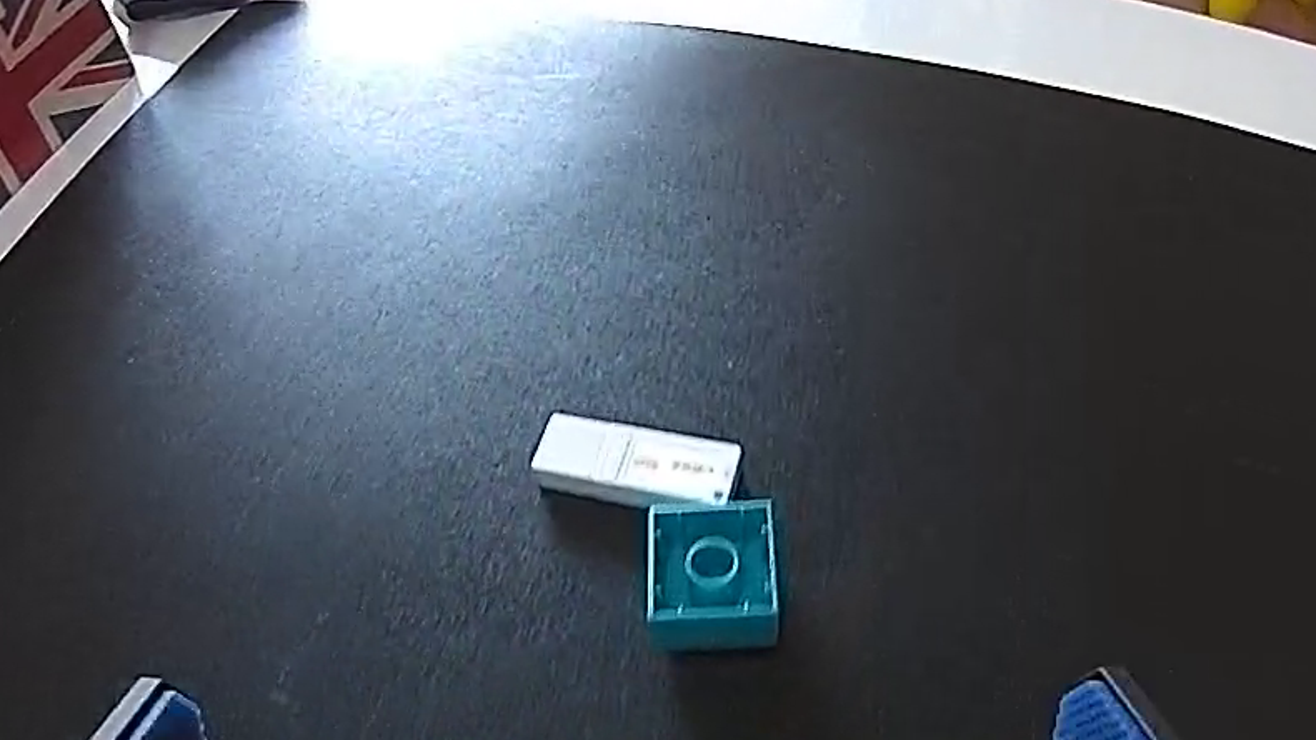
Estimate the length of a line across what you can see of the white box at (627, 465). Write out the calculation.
True span ≈ 5.8 cm
Endpoints: (536, 450), (736, 484)
Span in the image = √((736 − 536)² + (484 − 450)²) = 203 px
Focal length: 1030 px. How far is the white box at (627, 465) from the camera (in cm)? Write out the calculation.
Distance = focal length × true span / span in the image = 1030 × 5.8 / 203 = 29.4 cm
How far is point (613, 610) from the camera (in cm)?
26.9
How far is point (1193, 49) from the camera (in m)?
0.394
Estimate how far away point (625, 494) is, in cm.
28.3
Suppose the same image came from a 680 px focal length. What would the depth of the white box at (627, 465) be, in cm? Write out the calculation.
Distance = focal length × true span / span in the image = 680 × 5.8 / 203 = 19.4 cm
